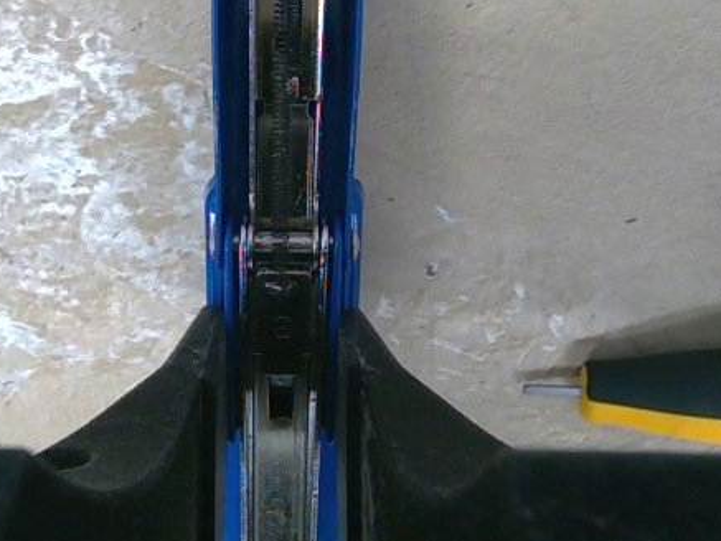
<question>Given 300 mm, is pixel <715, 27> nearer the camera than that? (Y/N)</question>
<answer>Y</answer>
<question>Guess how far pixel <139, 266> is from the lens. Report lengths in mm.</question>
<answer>160</answer>
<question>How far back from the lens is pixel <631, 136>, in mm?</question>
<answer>154</answer>
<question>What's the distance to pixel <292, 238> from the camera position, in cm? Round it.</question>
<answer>12</answer>
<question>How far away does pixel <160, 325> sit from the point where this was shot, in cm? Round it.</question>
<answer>17</answer>
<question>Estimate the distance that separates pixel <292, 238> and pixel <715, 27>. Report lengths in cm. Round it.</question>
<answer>9</answer>
